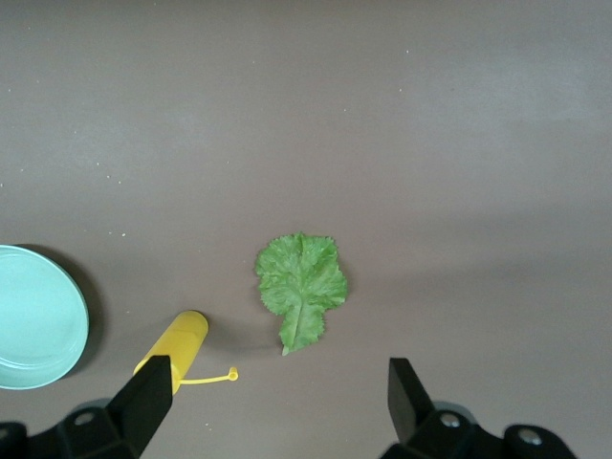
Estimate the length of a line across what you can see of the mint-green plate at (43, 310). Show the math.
True span ≈ 17.4 cm
Edges: (44, 257), (44, 384)
Span in the image = 384 - 257 = 127 px
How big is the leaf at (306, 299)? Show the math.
True span ≈ 15.0 cm
Edges: (288, 235), (318, 339)
Span in the image = √((318 - 288)² + (339 - 235)²) = 108 px
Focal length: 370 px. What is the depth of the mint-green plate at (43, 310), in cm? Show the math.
Distance from the camera = focal length · true span / span in the image = 370 · 17.4 / 127 = 50.7 cm
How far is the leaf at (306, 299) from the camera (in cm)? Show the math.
Distance from the camera = focal length · true span / span in the image = 370 · 15.0 / 108 = 51.4 cm
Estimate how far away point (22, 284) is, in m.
0.488
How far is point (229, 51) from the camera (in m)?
0.449
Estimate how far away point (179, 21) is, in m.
0.443
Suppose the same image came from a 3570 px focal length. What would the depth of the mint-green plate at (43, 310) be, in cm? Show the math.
Distance from the camera = focal length · true span / span in the image = 3570 · 17.4 / 127 = 489.1 cm
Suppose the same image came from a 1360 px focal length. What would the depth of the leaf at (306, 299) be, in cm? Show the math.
Distance from the camera = focal length · true span / span in the image = 1360 · 15.0 / 108 = 188.9 cm
